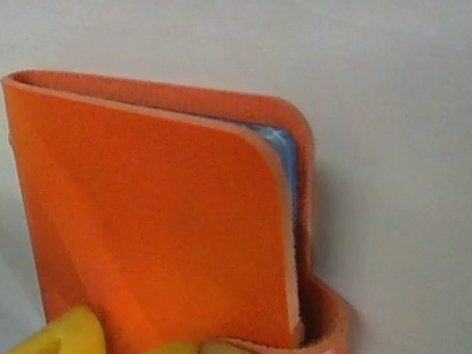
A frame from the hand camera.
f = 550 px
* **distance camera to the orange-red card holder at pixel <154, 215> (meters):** 0.096
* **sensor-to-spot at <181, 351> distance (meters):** 0.085
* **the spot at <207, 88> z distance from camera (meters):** 0.095
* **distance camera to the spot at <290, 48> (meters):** 0.083
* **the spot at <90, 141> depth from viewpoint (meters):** 0.100
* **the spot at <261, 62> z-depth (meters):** 0.087
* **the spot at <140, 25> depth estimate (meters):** 0.100
